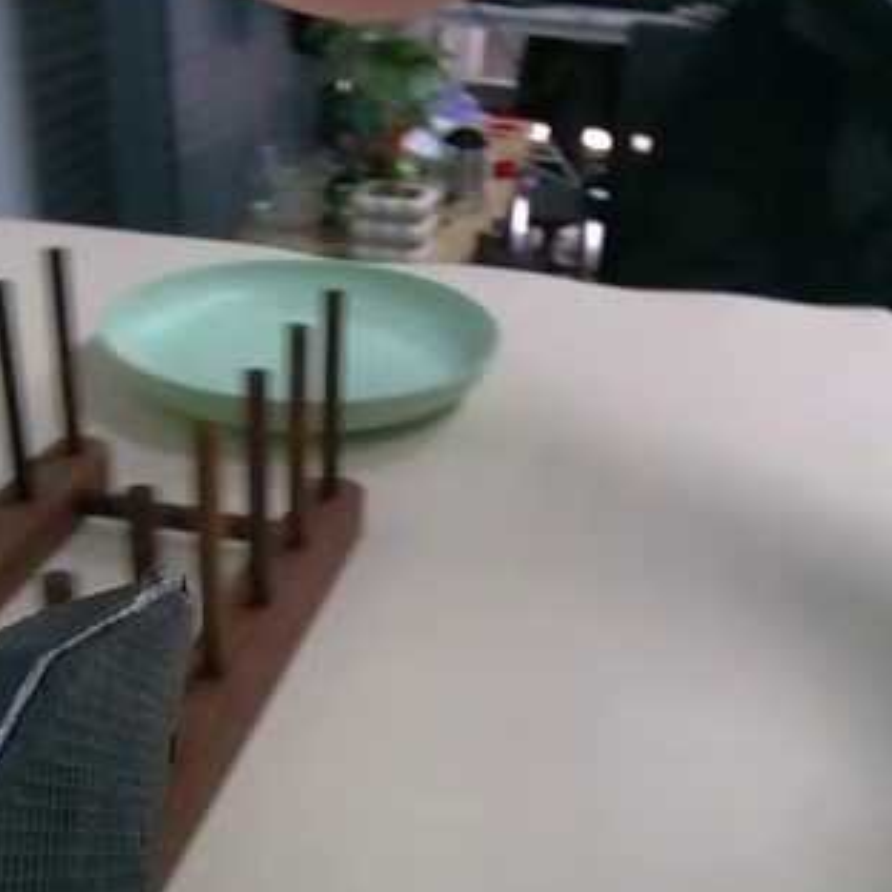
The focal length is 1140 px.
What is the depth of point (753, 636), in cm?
38.6
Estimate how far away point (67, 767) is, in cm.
7.5
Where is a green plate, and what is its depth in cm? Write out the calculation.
Location: (192, 327)
Edges: (101, 335), (492, 352)
Size in pixels = √((492 − 101)² + (352 − 335)²) = 391 px
Actual size ≈ 18.3 cm
Distance from the camera = focal length × actual size ÷ size in pixels = 1140 × 18.3 ÷ 391 = 53.4 cm
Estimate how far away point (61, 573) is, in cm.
33.1
